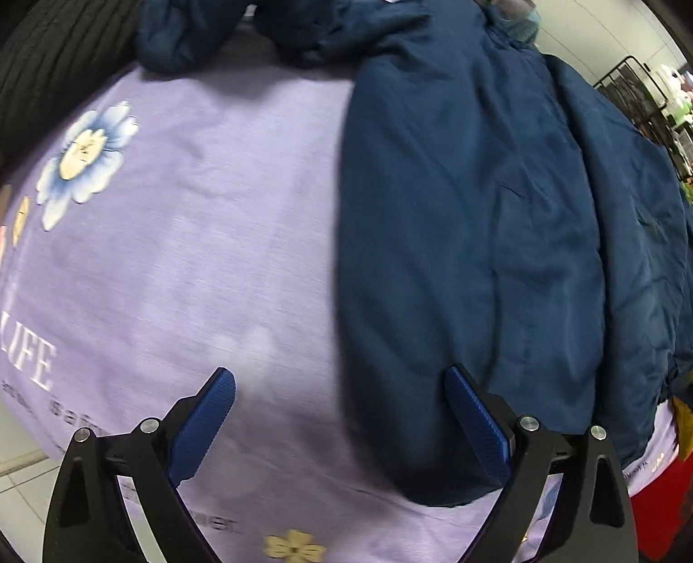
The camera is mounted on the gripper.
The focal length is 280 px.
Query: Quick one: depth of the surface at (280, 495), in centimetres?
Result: Depth: 12.1 cm.
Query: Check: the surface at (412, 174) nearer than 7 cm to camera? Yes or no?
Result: No
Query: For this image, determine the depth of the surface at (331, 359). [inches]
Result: It's about 5.6 in away.
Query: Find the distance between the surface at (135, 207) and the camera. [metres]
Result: Looks like 0.145 m.
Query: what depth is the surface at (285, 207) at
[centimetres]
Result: 15.5 cm, roughly.
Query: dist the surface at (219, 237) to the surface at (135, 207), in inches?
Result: approx 3.0 in
